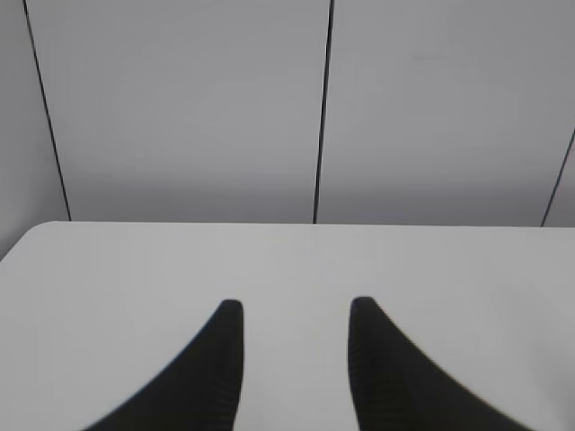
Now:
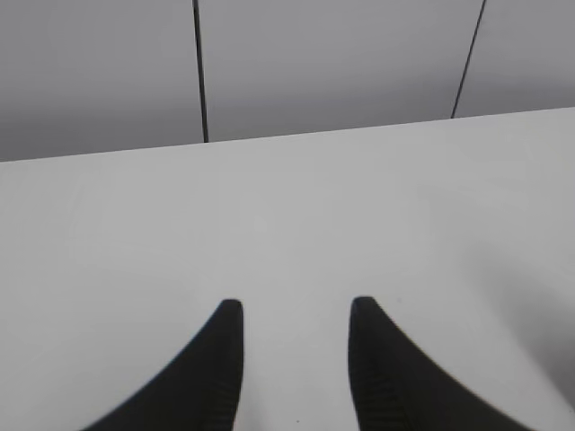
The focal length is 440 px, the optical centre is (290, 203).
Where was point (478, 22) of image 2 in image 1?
out of view
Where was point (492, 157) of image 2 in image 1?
out of view
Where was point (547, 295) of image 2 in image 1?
out of view
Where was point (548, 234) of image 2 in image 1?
out of view
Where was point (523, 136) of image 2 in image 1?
out of view
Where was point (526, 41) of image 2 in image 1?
out of view
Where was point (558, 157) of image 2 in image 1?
out of view
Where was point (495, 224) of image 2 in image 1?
out of view
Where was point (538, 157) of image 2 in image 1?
out of view
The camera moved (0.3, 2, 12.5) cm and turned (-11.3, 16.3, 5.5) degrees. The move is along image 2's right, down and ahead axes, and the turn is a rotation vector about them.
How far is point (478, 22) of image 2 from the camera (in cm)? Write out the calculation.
Same point in image 1: out of view, so can't triangulate
Depth by eye ≈ 57.3 cm
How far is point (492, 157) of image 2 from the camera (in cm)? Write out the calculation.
Same point in image 1: out of view, so can't triangulate
Depth by eye ≈ 51.9 cm
